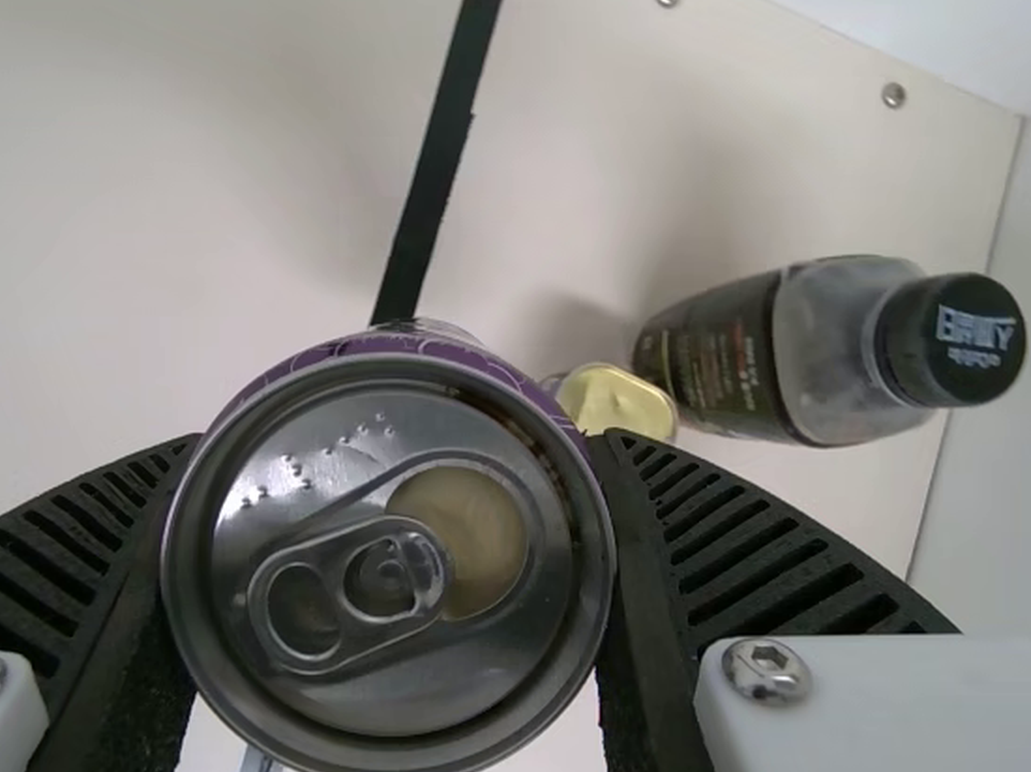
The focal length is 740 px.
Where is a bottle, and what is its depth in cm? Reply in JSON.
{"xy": [836, 351], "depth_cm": 23.7}
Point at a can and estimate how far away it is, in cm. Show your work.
Position in the image: (390, 561)
Opposite edges: (173, 632), (598, 491)
Span in the image = sqrt((598 - 173)^2 + (632 - 491)^2) = 448 px
Real span ≈ 5.4 cm
Depth = focal length * real span / span in the image = 740 * 5.4 / 448 = 8.9 cm
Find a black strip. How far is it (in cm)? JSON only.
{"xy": [445, 139], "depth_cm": 34.6}
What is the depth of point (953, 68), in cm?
39.2
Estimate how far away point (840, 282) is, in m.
0.242
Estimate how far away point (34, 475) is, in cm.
31.0
